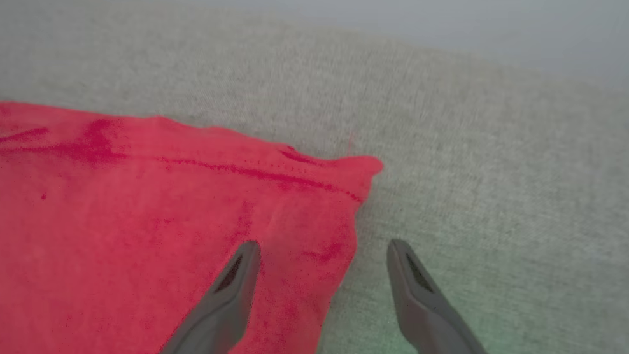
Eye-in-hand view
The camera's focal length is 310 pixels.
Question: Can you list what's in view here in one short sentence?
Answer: I can see a piece of red fabric with a stitched edge, a greyish textured surface under it, and two dark gripper fingers.

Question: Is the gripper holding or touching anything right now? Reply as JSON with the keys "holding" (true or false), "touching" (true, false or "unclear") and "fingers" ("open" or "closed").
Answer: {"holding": false, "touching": "unclear", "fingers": "open"}

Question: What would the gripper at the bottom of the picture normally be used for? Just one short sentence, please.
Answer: It is normally used for grasping and picking things up between its two fingers.

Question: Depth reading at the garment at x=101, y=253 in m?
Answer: 0.132 m

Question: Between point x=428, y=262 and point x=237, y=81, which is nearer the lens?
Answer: point x=428, y=262

